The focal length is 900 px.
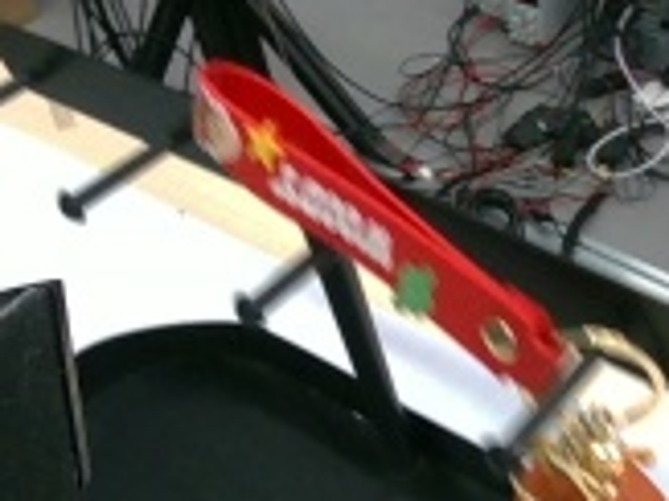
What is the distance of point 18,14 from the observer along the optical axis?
2.026 metres

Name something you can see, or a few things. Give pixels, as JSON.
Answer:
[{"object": "gold ring", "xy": [605, 383]}]

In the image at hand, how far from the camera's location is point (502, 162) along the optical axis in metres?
1.417

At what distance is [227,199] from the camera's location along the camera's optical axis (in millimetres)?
511

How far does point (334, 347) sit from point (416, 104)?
3.965 feet

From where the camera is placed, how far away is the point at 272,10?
1.435 meters

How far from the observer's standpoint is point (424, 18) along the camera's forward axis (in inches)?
70.38

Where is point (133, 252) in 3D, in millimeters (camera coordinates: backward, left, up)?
(-491, 107, -2)

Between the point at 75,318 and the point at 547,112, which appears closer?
the point at 75,318

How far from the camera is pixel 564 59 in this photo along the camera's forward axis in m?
1.557

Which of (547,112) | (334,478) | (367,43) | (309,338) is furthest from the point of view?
(367,43)

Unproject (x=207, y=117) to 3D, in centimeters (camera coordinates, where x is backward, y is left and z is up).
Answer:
(-22.6, 3.1, 3.3)

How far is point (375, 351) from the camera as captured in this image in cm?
30.4

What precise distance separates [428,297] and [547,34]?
1507mm

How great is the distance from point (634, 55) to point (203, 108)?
142.5cm

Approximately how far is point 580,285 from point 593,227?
1173 mm

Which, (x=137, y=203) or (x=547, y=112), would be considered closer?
(x=137, y=203)

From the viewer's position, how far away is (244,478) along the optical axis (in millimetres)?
375
